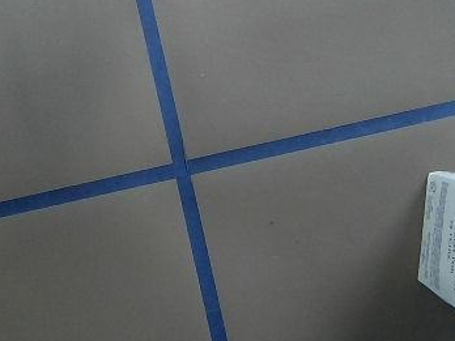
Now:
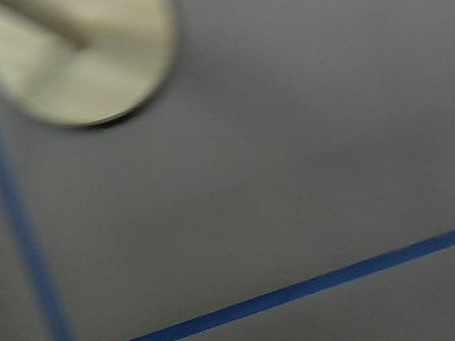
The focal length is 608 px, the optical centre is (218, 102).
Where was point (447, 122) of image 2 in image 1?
out of view
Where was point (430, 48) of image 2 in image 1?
out of view
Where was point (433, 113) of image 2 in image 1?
out of view
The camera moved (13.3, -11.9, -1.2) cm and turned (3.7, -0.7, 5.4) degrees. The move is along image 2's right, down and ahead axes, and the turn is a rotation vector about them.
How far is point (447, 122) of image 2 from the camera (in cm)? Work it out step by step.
Same point in image 1: out of view, so can't triangulate
Depth ≈ 40.6 cm
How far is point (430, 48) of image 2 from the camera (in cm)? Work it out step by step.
Same point in image 1: out of view, so can't triangulate
Depth ≈ 41.0 cm
